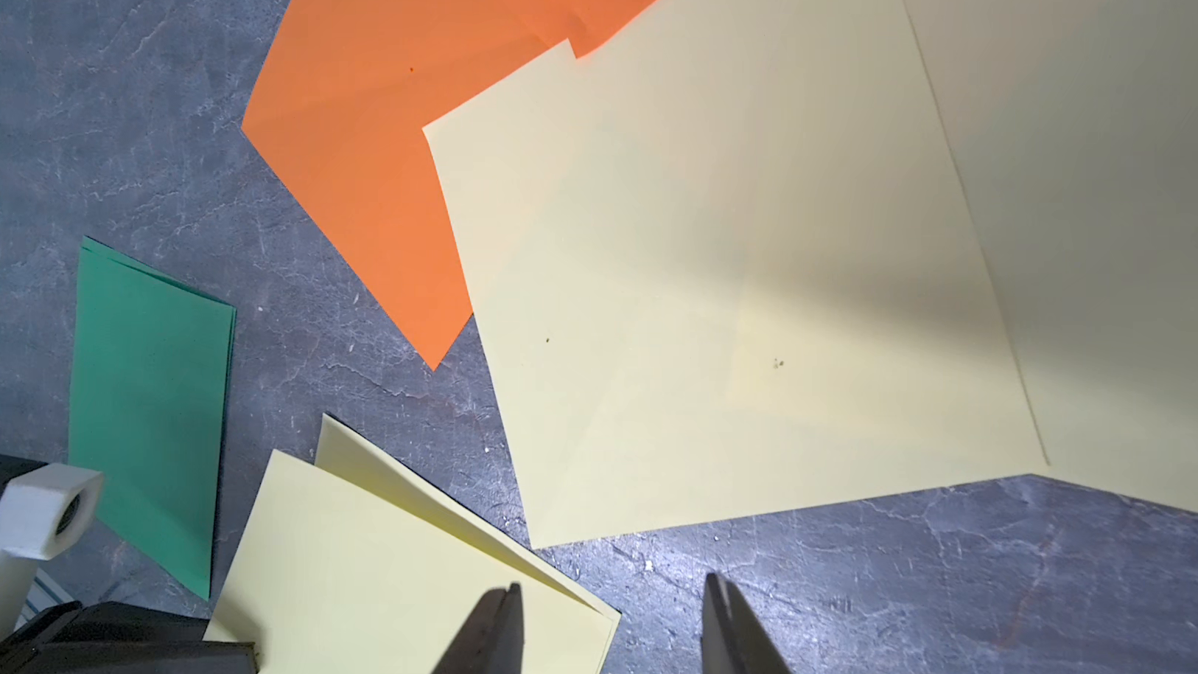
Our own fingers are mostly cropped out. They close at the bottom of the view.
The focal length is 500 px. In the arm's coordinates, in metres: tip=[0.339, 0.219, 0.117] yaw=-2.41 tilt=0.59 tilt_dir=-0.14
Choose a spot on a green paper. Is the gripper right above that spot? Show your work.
Green paper: pixel (150, 329)
Going straight down, the gripper lands at: (712, 484)
Gap right in the image ~ -0.387 m
Gap up in the image ~ 0.053 m
Image right, in the arm's axes = (cos(yaw), sin(yaw)) = (cos(-2.41), sin(-2.41)) = (-0.744, -0.668)
Image up, in the arm's axes = (-sin(yaw), cos(yaw)) = (0.668, -0.744)
Move = gap right * image right + gap up * image up = -0.387 * (-0.744, -0.668) + 0.053 * (0.668, -0.744) = (0.323, 0.219) m
New position = tip + move = (0.339, 0.219) + (0.323, 0.219) = (0.662, 0.438) m
Length of the move = sqrt(0.323**2 + 0.219**2) = 0.390 m
Lined up (within 0.02 m)? 0.390 >= 0.02, so no
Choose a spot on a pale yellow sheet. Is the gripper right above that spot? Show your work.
Pale yellow sheet: pixel (744, 338)
Going straight down, the gripper lands at: (712, 484)
Gap right in the image ~ 0.012 m
Gap up in the image ~ 0.052 m
Image right, in the arm's axes = (cos(yaw), sin(yaw)) = (cos(-2.41), sin(-2.41)) = (-0.744, -0.668)
Image up, in the arm's axes = (-sin(yaw), cos(yaw)) = (0.668, -0.744)
Move = gap right * image right + gap up * image up = 0.012 * (-0.744, -0.668) + 0.052 * (0.668, -0.744) = (0.026, -0.047) m
New position = tip + move = (0.339, 0.219) + (0.026, -0.047) = (0.365, 0.172) m
Length of the move = sqrt(0.026**2 + (-0.047)**2) = 0.054 m
Lined up (within 0.02 m)? 0.054 >= 0.02, so no
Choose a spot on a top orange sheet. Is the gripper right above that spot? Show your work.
Top orange sheet: pixel (425, 7)
Going straight down, the gripper lands at: (712, 484)
Gap right in the image ~ -0.137 m
Gap up in the image ~ 0.197 m
Image right, in the arm's axes = (cos(yaw), sin(yaw)) = (cos(-2.41), sin(-2.41)) = (-0.744, -0.668)
Image up, in the arm's axes = (-sin(yaw), cos(yaw)) = (0.668, -0.744)
Move = gap right * image right + gap up * image up = -0.137 * (-0.744, -0.668) + 0.197 * (0.668, -0.744) = (0.234, -0.055) m
New position = tip + move = (0.339, 0.219) + (0.234, -0.055) = (0.573, 0.164) m
Length of the move = sqrt(0.234**2 + (-0.055)**2) = 0.240 m
Lined up (within 0.02 m)? 0.240 >= 0.02, so no
